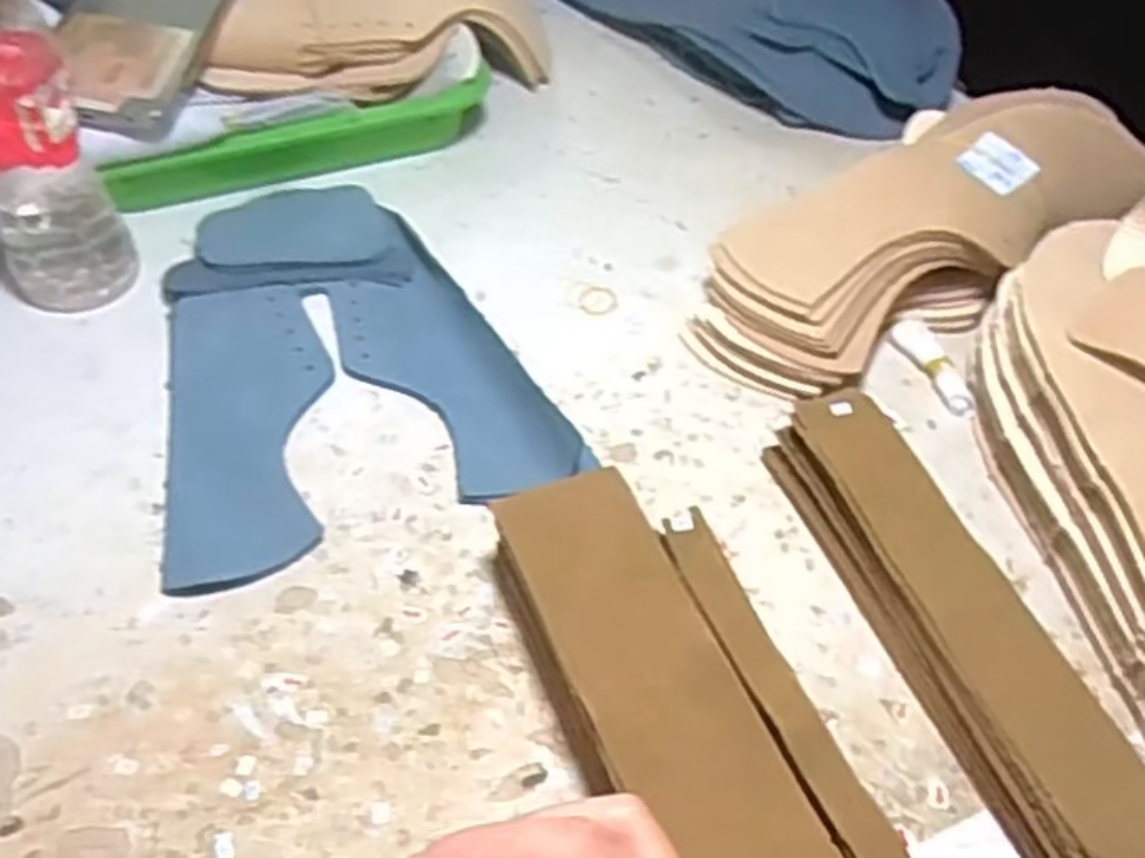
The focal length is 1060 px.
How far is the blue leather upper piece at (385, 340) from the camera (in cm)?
52.6
